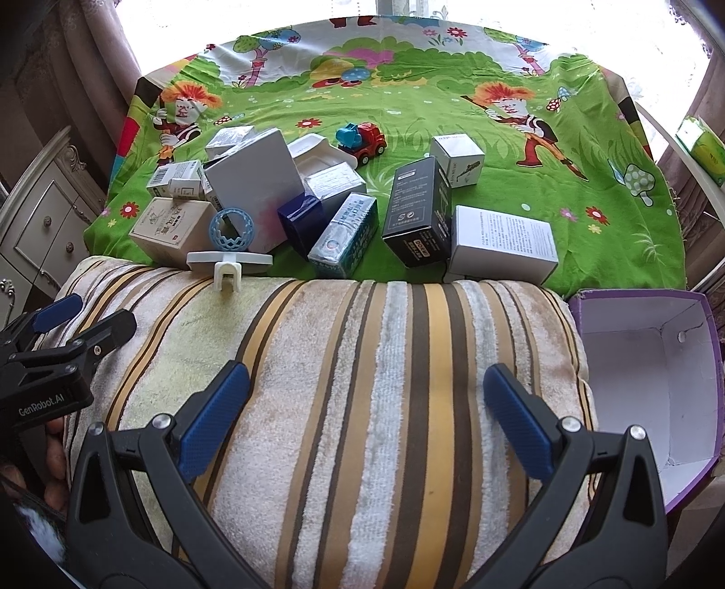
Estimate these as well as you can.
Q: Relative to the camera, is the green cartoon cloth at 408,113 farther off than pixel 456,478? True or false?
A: True.
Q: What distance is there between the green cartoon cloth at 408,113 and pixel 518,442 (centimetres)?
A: 41.1 centimetres.
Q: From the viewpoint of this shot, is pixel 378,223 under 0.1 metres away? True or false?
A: False.
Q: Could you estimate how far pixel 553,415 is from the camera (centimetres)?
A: 6.6 centimetres.
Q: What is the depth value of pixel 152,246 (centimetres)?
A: 19.9 centimetres.
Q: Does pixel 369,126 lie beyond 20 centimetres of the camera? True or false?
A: True.
